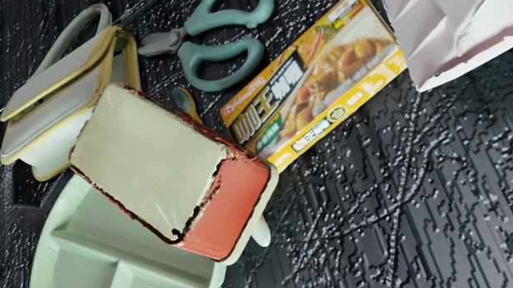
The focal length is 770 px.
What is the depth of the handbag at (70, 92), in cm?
81.2
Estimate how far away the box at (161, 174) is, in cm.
59.9
